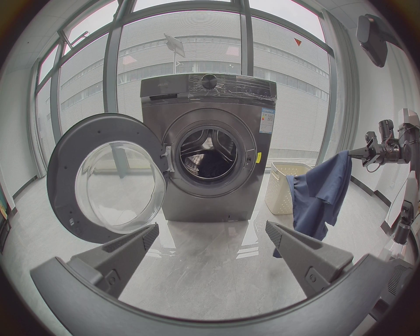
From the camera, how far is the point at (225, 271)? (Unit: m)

~0.442 meters

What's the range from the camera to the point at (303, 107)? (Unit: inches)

~43.7 inches

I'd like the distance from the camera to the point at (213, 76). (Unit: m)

~0.358 meters

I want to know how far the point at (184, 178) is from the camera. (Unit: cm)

~56.9 centimeters

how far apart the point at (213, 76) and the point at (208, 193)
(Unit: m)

~0.547 meters

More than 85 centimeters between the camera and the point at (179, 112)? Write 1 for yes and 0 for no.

0

